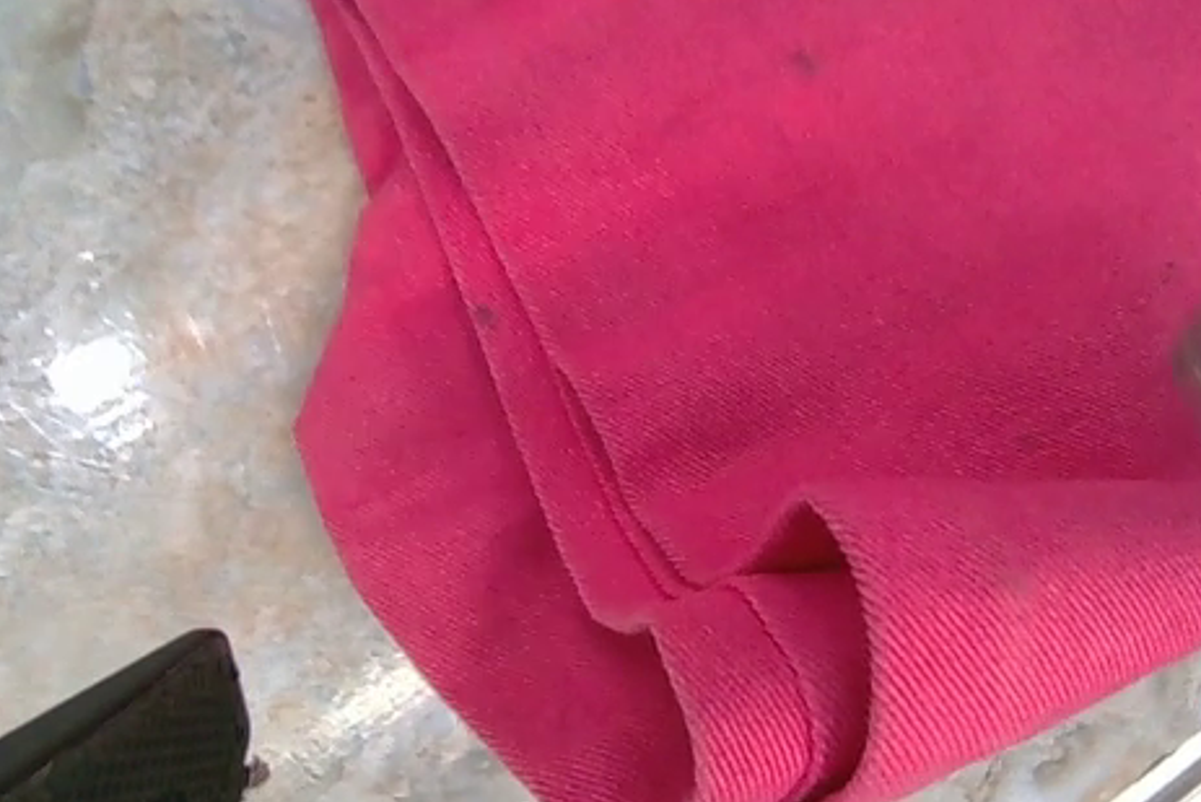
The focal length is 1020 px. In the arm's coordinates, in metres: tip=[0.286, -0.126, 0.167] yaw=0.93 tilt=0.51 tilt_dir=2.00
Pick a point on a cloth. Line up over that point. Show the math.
Cloth: pixel (833, 76)
Spot straight below the gripper: (579, 485)
Offset right in the picture ≈ 0.059 m
Offset up in the picture ≈ 0.088 m
Picture right, in the arm's axes = (cos(yaw), sin(yaw)) = (cos(0.93), sin(0.93)) = (0.598, 0.802)
Picture up, in the arm's axes = (-sin(yaw), cos(yaw)) = (-0.802, 0.598)
Move = offset right × picture right + offset up × picture up = 0.059 × (0.598, 0.802) + 0.088 × (-0.802, 0.598) = (-0.035, 0.100) m
Target = tip + move = (0.286, -0.126) + (-0.035, 0.100) = (0.251, -0.026) m
Length of the move = √((-0.035)² + 0.100²) = 0.106 m
Lined up to begin with (within 0.02 m)? 0.106 ≥ 0.02, so no
